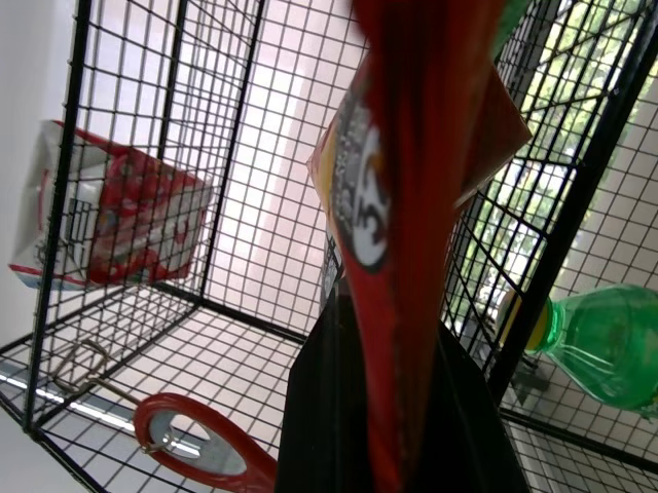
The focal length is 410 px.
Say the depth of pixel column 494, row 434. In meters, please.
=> ~0.062 meters
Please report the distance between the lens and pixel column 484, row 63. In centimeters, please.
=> ~5.1 centimeters
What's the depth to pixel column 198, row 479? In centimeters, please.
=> ~16.5 centimeters
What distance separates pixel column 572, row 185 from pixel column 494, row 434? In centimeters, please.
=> ~7.7 centimeters
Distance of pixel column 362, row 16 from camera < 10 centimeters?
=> Yep
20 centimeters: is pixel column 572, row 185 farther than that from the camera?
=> Nope
